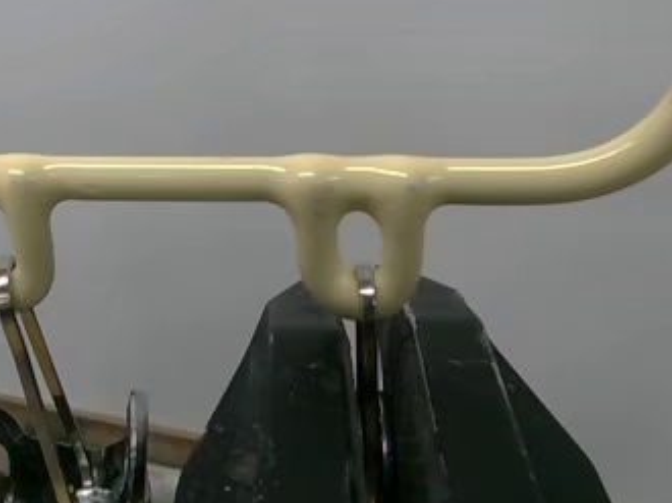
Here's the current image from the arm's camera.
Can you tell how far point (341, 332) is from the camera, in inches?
3.1 in.
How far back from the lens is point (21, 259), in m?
0.087 m.
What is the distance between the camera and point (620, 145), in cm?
7.7 cm.
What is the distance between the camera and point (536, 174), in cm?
7.7 cm.
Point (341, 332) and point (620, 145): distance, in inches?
1.3 in.
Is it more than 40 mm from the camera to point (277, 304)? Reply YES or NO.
YES.
